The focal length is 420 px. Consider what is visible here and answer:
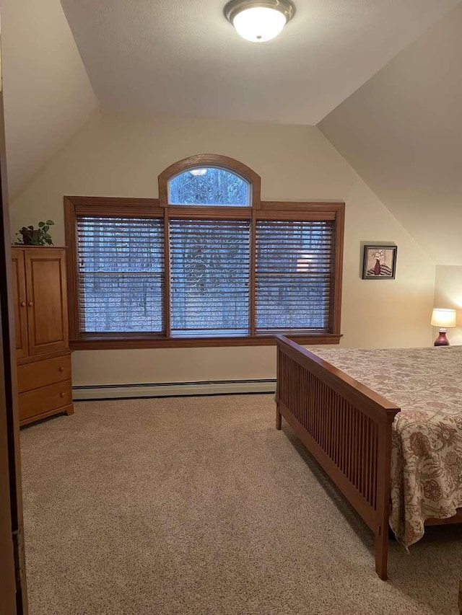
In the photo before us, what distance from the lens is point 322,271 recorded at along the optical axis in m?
4.67

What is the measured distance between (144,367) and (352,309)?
7.75ft

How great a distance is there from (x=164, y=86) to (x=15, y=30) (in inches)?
51.8

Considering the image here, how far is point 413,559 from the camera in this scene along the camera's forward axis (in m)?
2.05

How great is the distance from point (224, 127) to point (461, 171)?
7.30 feet

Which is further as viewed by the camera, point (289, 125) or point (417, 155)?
point (289, 125)

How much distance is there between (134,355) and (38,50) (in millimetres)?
2780

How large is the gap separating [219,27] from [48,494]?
2.98 meters

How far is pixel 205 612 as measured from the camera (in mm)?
1732

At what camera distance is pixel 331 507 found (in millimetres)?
2504

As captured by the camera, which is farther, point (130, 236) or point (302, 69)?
point (130, 236)

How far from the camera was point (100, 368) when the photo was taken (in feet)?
14.3

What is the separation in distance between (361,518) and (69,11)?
3207 millimetres

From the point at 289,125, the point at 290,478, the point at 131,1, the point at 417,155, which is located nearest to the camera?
the point at 131,1

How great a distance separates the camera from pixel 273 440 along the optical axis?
3381 millimetres

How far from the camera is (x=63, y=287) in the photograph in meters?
3.83

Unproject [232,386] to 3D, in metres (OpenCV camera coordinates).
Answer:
(0.02, 0.85, 4.57)

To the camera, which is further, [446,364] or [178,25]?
[446,364]

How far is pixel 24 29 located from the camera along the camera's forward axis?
88.4 inches

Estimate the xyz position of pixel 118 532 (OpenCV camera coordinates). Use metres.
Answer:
(-0.60, 1.20, 2.25)

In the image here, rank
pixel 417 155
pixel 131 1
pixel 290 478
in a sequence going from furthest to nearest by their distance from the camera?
1. pixel 417 155
2. pixel 290 478
3. pixel 131 1

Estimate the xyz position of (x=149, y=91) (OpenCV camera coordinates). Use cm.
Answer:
(-67, -176, 345)

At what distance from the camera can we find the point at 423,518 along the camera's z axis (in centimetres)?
188
